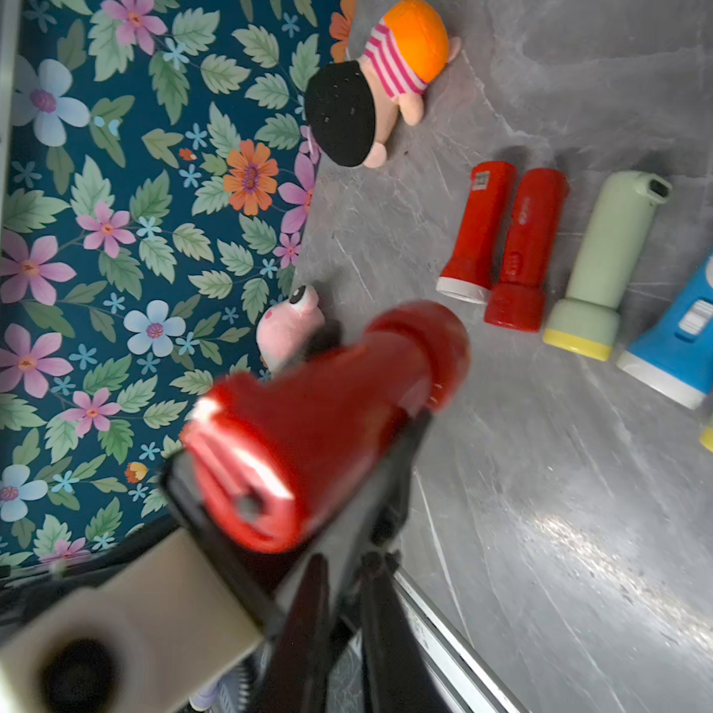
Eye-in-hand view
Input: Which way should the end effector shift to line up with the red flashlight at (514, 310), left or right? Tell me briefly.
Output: Going by the photo, right.
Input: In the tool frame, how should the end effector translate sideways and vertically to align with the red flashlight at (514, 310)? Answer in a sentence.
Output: It's 14.0 cm to the right and 2.9 cm down in the gripper's frame.
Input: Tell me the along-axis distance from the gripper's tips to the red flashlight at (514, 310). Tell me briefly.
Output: 23.3 cm or so.
